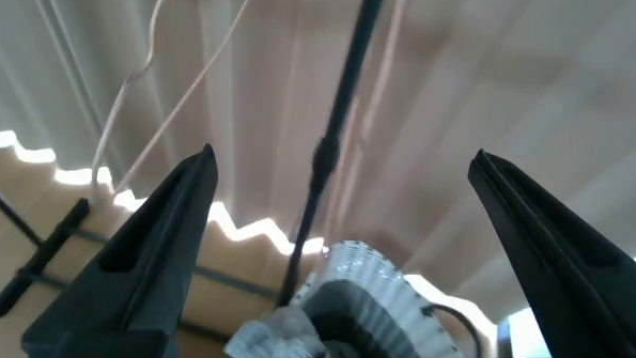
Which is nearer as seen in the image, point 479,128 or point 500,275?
point 479,128

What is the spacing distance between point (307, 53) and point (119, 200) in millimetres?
837

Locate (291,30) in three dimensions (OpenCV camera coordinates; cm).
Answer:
(-4.6, -26.2, 61.4)

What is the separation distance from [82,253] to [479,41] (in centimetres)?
114.9

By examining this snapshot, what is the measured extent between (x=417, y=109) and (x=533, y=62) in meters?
0.218

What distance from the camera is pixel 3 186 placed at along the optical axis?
42.18 inches

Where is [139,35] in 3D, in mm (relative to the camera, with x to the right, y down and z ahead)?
(-354, -285, 692)

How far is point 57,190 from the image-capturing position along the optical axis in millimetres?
1094

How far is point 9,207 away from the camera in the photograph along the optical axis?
1000mm

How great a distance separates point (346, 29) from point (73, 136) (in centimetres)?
85.2

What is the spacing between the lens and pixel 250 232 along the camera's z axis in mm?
1117

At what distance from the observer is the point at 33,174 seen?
43.54 inches

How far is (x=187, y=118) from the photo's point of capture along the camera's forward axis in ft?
2.766

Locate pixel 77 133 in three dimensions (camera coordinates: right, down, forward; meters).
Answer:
(-0.670, -0.128, 0.973)

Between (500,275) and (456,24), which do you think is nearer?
(456,24)

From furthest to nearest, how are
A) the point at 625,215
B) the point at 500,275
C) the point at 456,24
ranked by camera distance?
the point at 500,275
the point at 625,215
the point at 456,24

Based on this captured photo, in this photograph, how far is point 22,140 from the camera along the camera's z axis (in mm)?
1063

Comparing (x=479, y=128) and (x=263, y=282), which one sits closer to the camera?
(x=479, y=128)

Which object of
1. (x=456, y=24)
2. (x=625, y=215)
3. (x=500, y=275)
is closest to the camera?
(x=456, y=24)

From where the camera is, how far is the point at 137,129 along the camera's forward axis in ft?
3.010

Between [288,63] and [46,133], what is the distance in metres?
0.805

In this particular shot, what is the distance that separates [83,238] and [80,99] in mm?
426

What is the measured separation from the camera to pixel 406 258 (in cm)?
120.4
